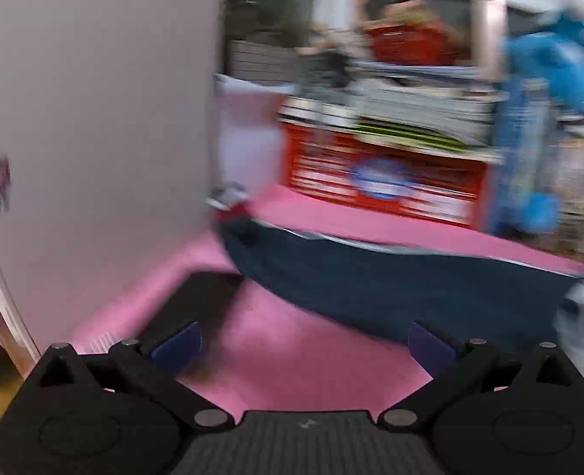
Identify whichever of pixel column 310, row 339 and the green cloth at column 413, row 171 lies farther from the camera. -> Not in this picture
Point to a red crate, then give the depth in centimeters. -> column 386, row 177, 51.8 cm
